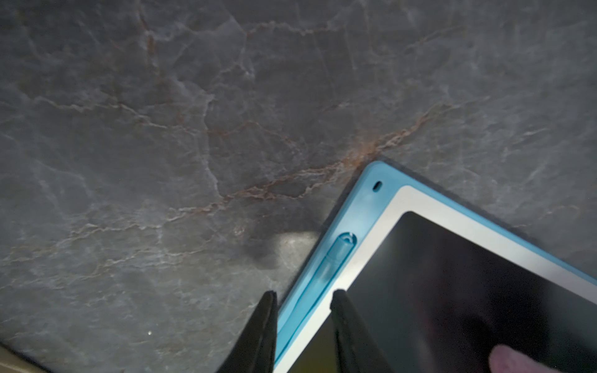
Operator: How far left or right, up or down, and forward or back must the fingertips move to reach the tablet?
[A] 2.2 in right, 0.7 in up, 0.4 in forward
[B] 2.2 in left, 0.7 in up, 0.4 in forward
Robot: [A] 2.2 in right, 0.7 in up, 0.4 in forward
